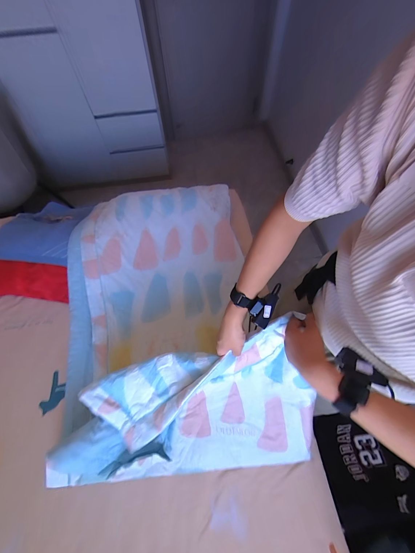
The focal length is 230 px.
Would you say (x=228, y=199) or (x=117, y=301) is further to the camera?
(x=228, y=199)

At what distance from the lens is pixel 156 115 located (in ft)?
5.16

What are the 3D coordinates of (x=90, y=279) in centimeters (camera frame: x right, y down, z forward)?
(-45.5, 1.2, 88.7)

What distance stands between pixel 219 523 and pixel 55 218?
1.36 m

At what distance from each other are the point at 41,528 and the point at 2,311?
735mm

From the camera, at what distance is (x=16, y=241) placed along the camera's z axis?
3.213ft

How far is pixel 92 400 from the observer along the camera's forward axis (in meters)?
0.62

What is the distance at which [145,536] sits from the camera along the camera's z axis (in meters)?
0.65

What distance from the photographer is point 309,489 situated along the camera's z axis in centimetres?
67.0

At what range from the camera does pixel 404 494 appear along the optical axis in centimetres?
94.4

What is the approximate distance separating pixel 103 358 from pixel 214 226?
690mm

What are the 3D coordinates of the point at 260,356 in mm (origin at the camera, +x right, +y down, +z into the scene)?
(125, 188, 540)

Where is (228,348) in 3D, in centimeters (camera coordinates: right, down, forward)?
(4.7, 15.8, 50.3)

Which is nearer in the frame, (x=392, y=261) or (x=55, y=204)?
(x=392, y=261)

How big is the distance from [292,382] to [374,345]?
1.002 ft

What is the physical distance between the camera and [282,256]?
0.44m

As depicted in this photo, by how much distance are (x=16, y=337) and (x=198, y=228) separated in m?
0.84

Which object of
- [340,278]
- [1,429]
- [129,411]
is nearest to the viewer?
[340,278]

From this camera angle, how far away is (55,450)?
59.2cm

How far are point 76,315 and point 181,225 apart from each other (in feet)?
1.81

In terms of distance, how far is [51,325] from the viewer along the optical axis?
0.93 meters

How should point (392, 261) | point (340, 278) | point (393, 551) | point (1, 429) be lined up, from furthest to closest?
point (393, 551) → point (1, 429) → point (340, 278) → point (392, 261)

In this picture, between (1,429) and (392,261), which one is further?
(1,429)
